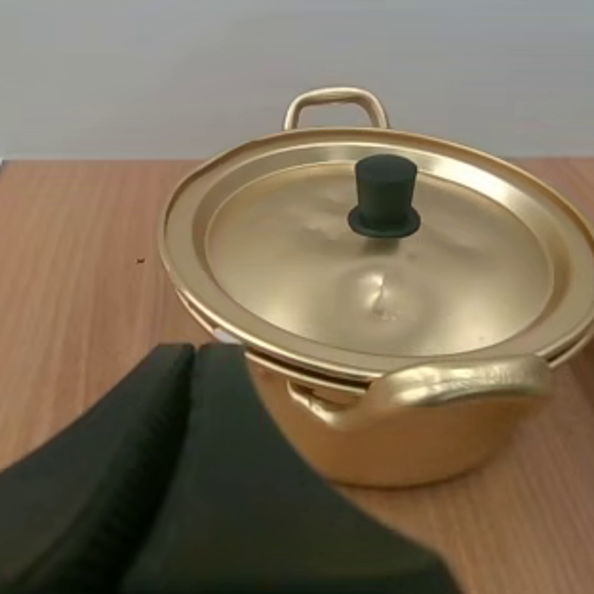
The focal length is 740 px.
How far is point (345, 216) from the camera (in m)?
0.291
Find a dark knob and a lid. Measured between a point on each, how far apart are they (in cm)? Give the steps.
Dark knob: at (385, 214), depth ≈ 27.6 cm
Lid: at (360, 252), depth ≈ 27.1 cm
Difference across the image ≈ 1.7 cm
Depth difference = 27.6 - 27.1 = 0.5 cm
Distance = √(difference across the image² + depth difference²) = √(1.7² + 0.5²) = 1.8 cm
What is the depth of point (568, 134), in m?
0.500
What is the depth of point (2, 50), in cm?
45.1
